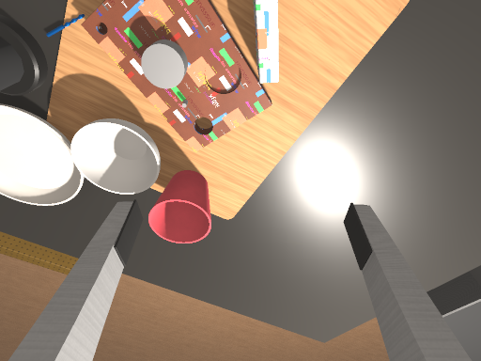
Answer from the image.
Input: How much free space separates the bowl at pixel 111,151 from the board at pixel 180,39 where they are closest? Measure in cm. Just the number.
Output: 3.2
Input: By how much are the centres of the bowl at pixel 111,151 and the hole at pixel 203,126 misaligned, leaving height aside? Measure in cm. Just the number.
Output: 12.6
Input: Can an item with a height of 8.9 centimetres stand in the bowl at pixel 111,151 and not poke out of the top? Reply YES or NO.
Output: NO
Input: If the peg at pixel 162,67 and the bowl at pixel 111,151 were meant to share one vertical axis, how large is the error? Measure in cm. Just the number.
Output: 14.8
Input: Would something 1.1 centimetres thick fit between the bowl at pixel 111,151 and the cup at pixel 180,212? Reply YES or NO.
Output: YES
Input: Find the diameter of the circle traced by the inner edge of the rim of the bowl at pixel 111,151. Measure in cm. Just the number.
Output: 11.2
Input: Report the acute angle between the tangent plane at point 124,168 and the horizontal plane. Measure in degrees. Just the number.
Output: 46
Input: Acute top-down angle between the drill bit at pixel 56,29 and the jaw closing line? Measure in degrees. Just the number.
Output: 23
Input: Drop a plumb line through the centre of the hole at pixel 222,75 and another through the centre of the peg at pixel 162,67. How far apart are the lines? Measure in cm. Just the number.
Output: 6.7
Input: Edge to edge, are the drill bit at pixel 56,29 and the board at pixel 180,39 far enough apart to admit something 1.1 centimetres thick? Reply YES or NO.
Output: NO
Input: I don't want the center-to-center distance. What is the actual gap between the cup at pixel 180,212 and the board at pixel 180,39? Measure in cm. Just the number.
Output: 4.4
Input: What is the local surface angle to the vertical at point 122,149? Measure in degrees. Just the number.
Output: 90
